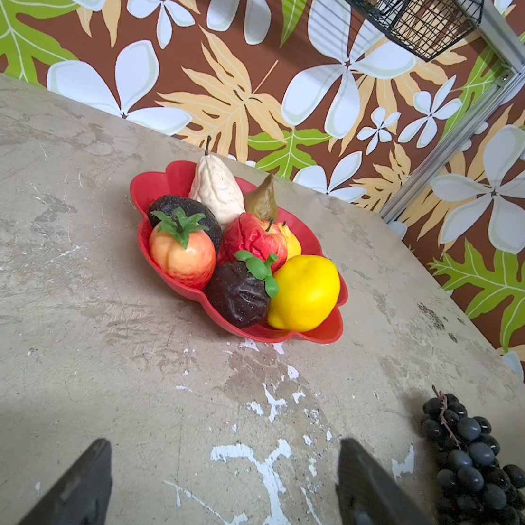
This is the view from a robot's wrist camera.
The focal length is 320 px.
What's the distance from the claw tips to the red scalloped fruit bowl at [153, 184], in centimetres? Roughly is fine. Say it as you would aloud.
twenty-nine centimetres
